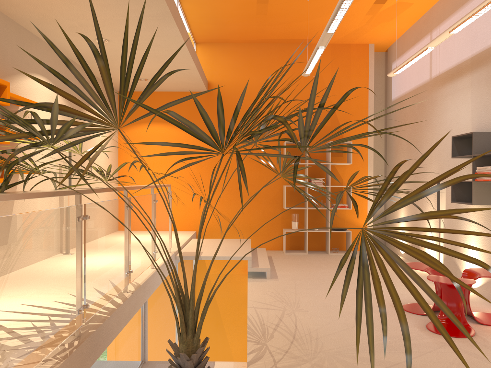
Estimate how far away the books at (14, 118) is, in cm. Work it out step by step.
Endpoints: (3, 122), (29, 119)
Real size: about 26.4 cm
Size in the image = sqrt((29 - 3)^2 + (122 - 119)^2) = 26 px
Focal length: about 430 px
Distance from the camera = focal length * real size / size in the image = 430 * 26.4 / 26 = 436.6 cm
